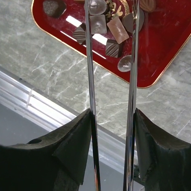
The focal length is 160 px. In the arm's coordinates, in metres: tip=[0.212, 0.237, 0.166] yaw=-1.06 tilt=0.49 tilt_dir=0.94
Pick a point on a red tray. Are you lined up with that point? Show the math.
Red tray: pixel (172, 44)
Spot straight below the gripper: (135, 68)
Gap right in the image ≈ 0.059 m
Gap up in the image ≈ 0.042 m
Image right, in the arm's axes = (cos(yaw), sin(yaw)) = (cos(-1.06), sin(-1.06)) = (0.489, -0.872)
Image up, in the arm's axes = (-sin(yaw), cos(yaw)) = (0.872, 0.489)
Move = gap right × image right + gap up × image up = 0.059 × (0.489, -0.872) + 0.042 × (0.872, 0.489) = (0.065, -0.031) m
Target = tip + move = (0.212, 0.237) + (0.065, -0.031) = (0.277, 0.206) m
Distance to move = √(0.065² + (-0.031)²) = 0.072 m
Lined up (within 0.02 m)? 0.072 ≥ 0.02, so no
